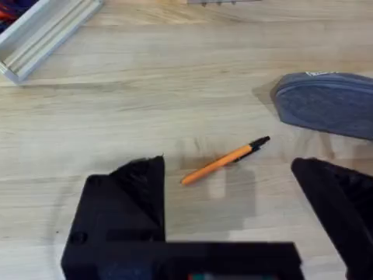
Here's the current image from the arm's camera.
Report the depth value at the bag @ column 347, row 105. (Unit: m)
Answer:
0.381 m
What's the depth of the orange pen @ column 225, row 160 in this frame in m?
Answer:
0.417 m
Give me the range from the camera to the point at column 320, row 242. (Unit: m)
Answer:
0.425 m
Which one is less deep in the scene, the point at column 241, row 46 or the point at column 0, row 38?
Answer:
the point at column 0, row 38
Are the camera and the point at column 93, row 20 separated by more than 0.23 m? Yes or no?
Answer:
yes
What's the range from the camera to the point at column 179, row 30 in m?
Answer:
0.449 m
